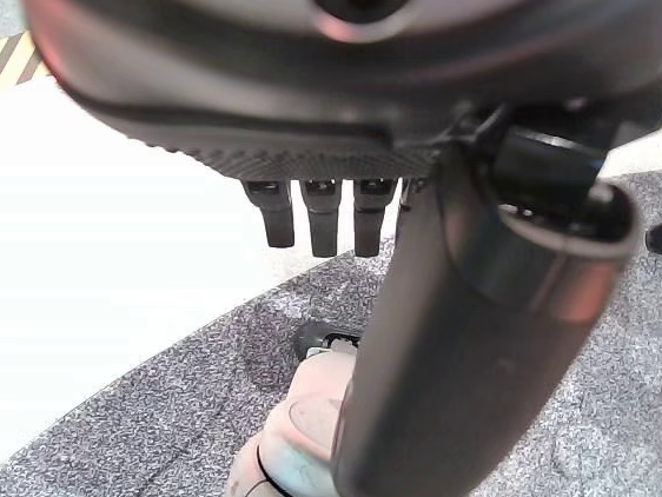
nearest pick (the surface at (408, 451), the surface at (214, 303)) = The surface at (408, 451)
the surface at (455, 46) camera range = 5 centimetres
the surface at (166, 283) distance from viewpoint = 49 centimetres
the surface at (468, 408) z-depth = 7 centimetres
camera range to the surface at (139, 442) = 45 centimetres
